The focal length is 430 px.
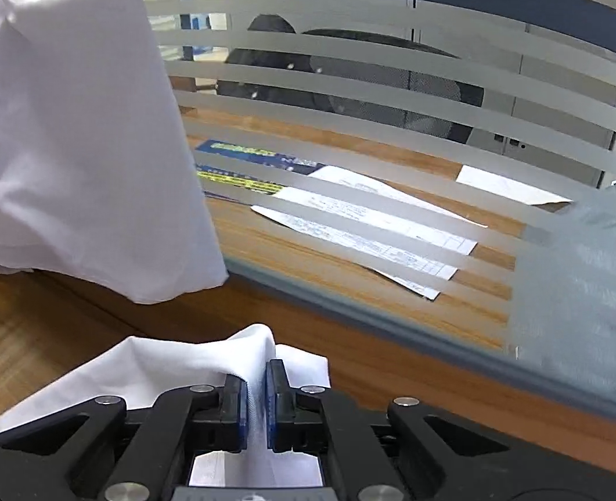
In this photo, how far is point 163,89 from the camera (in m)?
0.228

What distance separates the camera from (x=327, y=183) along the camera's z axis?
0.750 feet

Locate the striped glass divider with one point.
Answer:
(383, 65)

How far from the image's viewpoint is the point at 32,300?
1.458 ft

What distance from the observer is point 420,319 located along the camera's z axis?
0.834 ft

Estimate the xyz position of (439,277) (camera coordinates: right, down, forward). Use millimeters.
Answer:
(73, 14, 230)

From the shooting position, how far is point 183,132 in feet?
0.795

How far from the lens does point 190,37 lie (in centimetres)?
20.2

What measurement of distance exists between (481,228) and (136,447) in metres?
0.187

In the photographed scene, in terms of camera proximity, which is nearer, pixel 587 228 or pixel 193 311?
pixel 587 228

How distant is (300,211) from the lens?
247mm

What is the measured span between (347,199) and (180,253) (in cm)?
11.9

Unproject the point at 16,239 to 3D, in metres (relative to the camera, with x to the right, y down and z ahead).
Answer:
(-0.238, -0.010, 0.295)

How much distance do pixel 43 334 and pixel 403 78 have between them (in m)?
0.441

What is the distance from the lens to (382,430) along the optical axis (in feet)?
0.270

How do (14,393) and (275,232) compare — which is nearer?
(275,232)

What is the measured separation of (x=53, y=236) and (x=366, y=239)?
0.234 meters

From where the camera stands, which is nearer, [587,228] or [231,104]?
[587,228]
